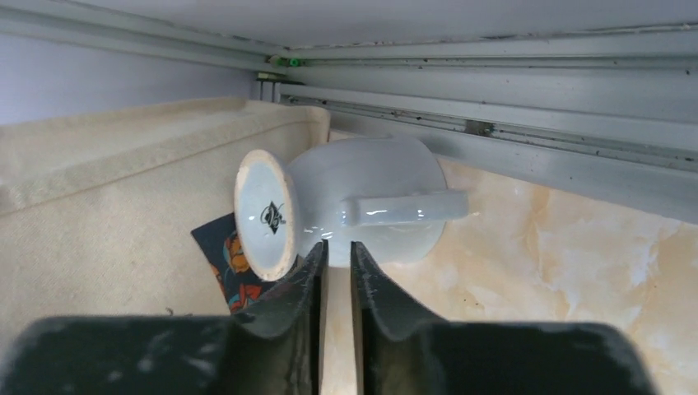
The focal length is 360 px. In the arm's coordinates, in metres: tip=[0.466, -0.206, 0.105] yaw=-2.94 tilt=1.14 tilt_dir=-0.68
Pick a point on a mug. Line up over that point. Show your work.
Mug: at (360, 191)
Where the gripper would land: (463, 229)
Offset right in the picture ~ -0.016 m
Offset up in the picture ~ 0.023 m
Picture right, in the arm's axes = (cos(yaw), sin(yaw)) = (cos(-2.94), sin(-2.94)) = (-0.980, -0.200)
Picture up, in the arm's axes = (-sin(yaw), cos(yaw)) = (0.200, -0.980)
Move = offset right * picture right + offset up * picture up = -0.016 * (-0.980, -0.200) + 0.023 * (0.200, -0.980) = (0.020, -0.019) m
Goal = tip + move = (0.466, -0.206) + (0.020, -0.019) = (0.486, -0.225) m
Distance to move = sqrt(0.020**2 + (-0.019)**2) = 0.028 m
Already lined up (within 0.02 m)? 0.028 >= 0.02, so no
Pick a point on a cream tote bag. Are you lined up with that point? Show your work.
Cream tote bag: at (117, 177)
Where the gripper would land: (463, 229)
Offset right in the picture ~ -0.096 m
Offset up in the picture ~ 0.028 m
Picture right, in the arm's axes = (cos(yaw), sin(yaw)) = (cos(-2.94), sin(-2.94)) = (-0.980, -0.200)
Picture up, in the arm's axes = (-sin(yaw), cos(yaw)) = (0.200, -0.980)
Move = offset right * picture right + offset up * picture up = -0.096 * (-0.980, -0.200) + 0.028 * (0.200, -0.980) = (0.100, -0.008) m
Goal = tip + move = (0.466, -0.206) + (0.100, -0.008) = (0.566, -0.214) m
Distance to move = sqrt(0.100**2 + (-0.008)**2) = 0.100 m
Lined up (within 0.02 m)? 0.100 >= 0.02, so no
